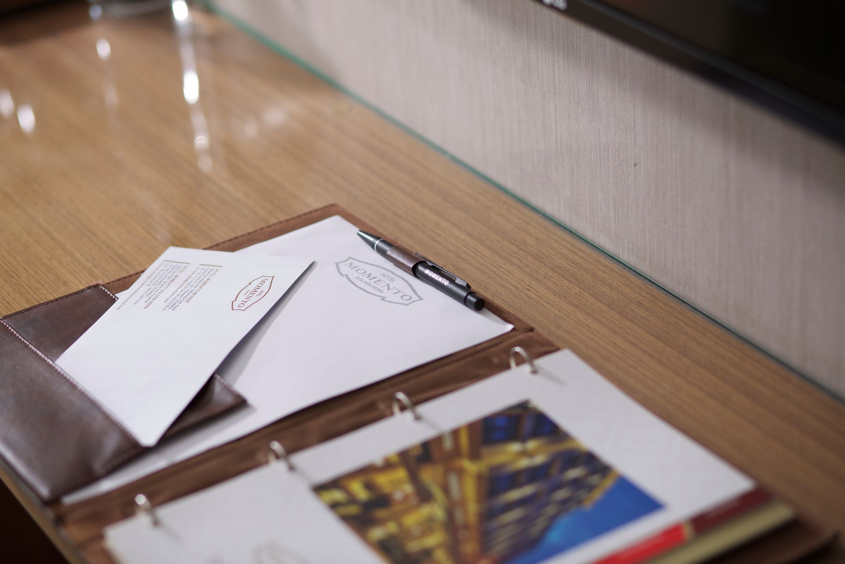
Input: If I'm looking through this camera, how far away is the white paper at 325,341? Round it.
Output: Approx. 0.85 m.
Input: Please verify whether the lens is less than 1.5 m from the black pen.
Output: Yes.
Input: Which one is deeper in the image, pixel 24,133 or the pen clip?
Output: Pixel 24,133.
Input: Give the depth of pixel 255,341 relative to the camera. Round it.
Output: Approx. 0.85 m.
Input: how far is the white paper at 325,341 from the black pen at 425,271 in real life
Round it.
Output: Approx. 0.08 m.
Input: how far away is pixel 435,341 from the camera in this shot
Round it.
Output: Approx. 0.84 m.
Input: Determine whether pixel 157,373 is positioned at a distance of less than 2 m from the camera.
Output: Yes.
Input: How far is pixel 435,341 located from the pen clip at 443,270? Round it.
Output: Approx. 0.07 m.
